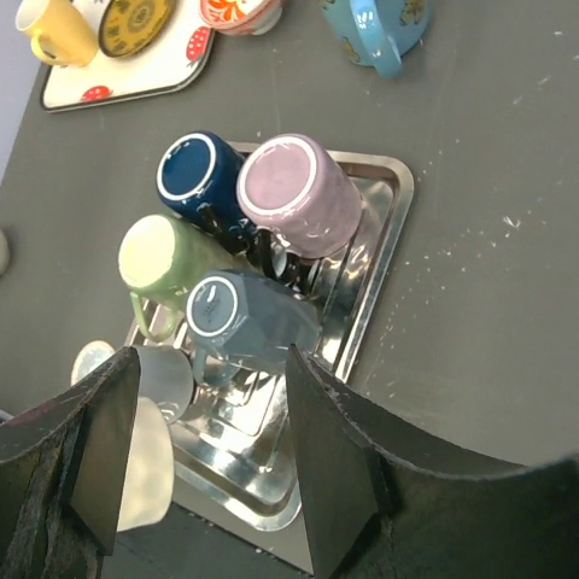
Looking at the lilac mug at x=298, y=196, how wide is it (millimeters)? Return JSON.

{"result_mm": 77}

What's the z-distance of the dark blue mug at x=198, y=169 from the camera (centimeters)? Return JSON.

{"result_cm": 44.5}

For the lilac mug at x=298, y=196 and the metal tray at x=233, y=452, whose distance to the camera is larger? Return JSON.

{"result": "metal tray"}

